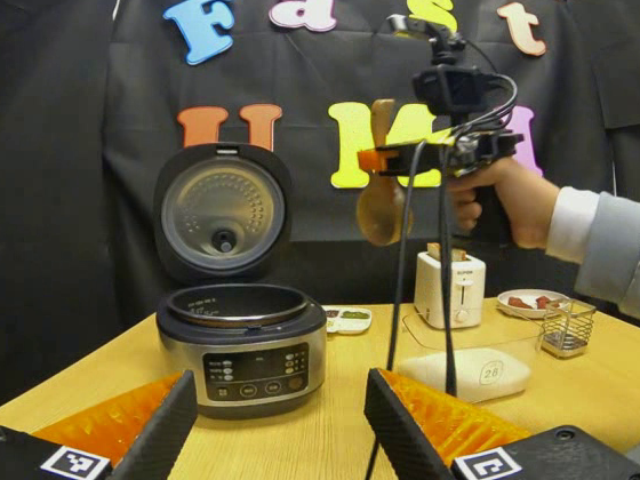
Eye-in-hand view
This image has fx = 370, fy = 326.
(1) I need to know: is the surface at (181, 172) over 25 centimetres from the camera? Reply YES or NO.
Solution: YES.
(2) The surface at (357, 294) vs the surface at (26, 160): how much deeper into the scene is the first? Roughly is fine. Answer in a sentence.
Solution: Relative to the camera, the surface at (357, 294) is deeper than the surface at (26, 160) by 36 centimetres.
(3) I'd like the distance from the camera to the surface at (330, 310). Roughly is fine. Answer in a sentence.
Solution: The z-distance from the camera to the surface at (330, 310) is 90 centimetres.
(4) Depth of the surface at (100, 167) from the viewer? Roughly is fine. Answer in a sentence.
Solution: In this image, the depth of the surface at (100, 167) is roughly 98 centimetres.
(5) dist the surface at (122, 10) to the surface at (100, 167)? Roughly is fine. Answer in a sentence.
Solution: A straight line from the surface at (122, 10) to the surface at (100, 167) would be 72 centimetres long.
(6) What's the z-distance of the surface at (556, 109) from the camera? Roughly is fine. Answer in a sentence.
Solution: Looking through the camera, the surface at (556, 109) is about 105 centimetres away.
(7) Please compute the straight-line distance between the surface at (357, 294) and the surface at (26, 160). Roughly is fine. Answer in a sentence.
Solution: In the real scene, the surface at (357, 294) and the surface at (26, 160) are separated by 106 centimetres, point to point.
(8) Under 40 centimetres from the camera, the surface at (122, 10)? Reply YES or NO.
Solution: NO.
